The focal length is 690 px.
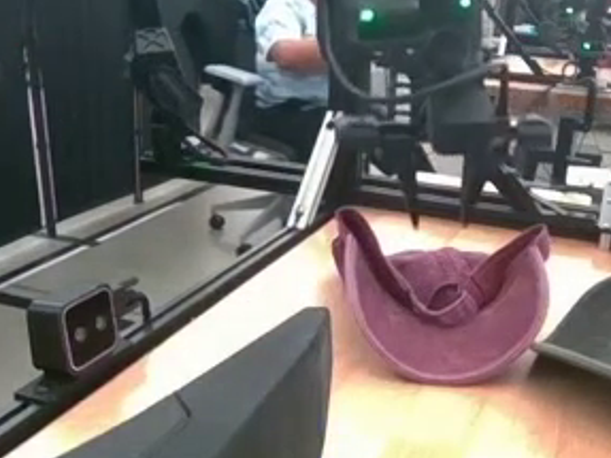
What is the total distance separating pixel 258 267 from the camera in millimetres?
640

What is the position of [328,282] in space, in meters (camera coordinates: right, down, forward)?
(0.023, 0.047, 0.614)

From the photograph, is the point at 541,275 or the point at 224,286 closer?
the point at 541,275

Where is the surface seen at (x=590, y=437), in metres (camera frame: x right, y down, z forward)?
(0.175, 0.129, 0.399)

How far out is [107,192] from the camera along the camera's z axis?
3.040 meters

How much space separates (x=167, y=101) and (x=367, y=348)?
17.99 inches

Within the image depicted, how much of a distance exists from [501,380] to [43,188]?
2583mm

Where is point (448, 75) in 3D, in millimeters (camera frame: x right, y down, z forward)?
(113, -121, 533)

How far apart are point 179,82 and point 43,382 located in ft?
1.513

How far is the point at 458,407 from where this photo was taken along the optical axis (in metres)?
0.431

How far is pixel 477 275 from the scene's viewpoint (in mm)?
514

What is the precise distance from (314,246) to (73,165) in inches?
93.47

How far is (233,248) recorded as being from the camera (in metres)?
0.711

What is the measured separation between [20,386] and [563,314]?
16.03 inches

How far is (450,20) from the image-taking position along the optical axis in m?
0.518

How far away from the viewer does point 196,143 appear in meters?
0.894

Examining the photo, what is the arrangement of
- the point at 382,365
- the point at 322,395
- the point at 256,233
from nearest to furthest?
1. the point at 322,395
2. the point at 382,365
3. the point at 256,233

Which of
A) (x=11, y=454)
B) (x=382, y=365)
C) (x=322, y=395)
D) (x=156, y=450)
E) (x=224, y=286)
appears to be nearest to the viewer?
(x=156, y=450)

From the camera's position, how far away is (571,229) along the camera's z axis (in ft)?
2.384

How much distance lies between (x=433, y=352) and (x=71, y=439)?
0.235m

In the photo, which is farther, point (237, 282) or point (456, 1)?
point (237, 282)

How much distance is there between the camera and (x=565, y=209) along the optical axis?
2.441 feet

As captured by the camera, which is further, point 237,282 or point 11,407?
point 237,282
